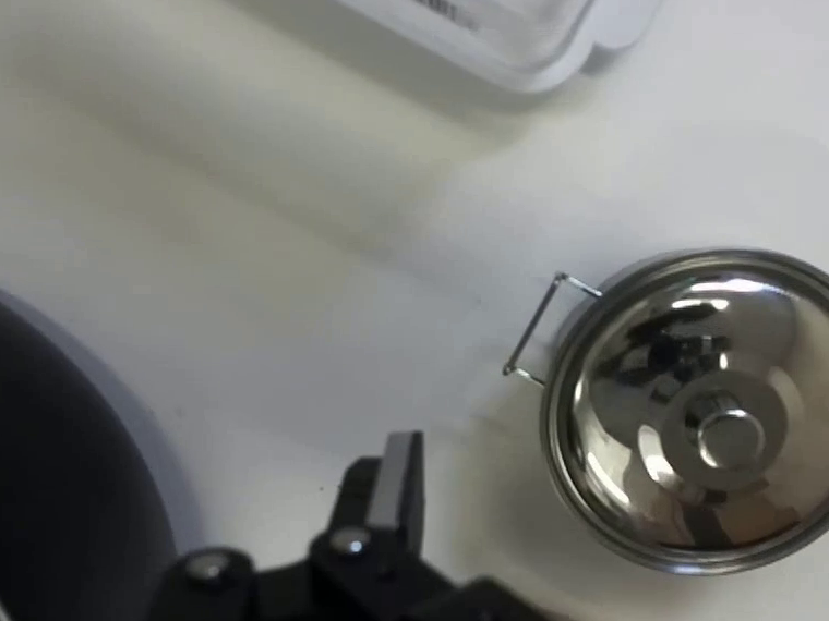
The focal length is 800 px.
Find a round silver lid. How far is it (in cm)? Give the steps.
Location: (722, 387)
Edges: (627, 555), (798, 261)
Span in the image = sqrt((798 - 627)^2 + (555 - 261)^2) = 340 px
Physical span ≈ 9.8 cm
Depth = focal length * physical span / span in the image = 800 * 9.8 / 340 = 23.1 cm
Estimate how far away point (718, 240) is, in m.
0.25
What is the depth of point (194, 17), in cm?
23.6
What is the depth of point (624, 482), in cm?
23.4
